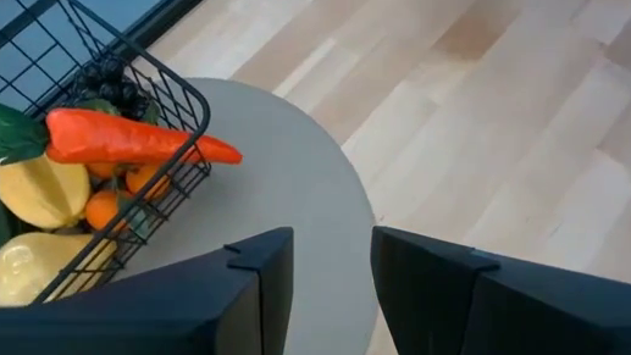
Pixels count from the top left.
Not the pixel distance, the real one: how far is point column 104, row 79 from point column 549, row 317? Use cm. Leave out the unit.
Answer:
35.1
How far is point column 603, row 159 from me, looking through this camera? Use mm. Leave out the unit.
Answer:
385
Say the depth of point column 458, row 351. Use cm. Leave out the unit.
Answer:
6.9
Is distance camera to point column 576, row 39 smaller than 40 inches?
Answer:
Yep
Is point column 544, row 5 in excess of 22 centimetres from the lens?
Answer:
Yep
